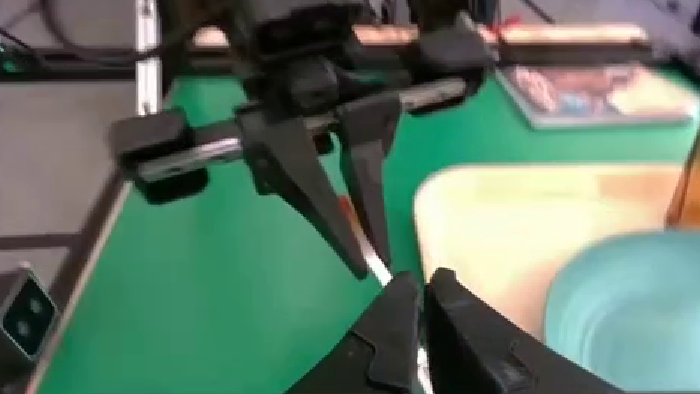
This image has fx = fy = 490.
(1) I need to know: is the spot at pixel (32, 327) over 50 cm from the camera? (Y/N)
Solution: N
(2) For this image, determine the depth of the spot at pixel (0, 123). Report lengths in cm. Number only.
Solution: 220.3
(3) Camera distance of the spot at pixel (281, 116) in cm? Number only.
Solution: 21.5
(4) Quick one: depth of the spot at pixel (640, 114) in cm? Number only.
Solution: 56.1
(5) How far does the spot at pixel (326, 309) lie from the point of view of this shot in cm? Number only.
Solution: 35.3
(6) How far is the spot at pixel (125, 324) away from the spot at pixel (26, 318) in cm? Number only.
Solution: 5.8
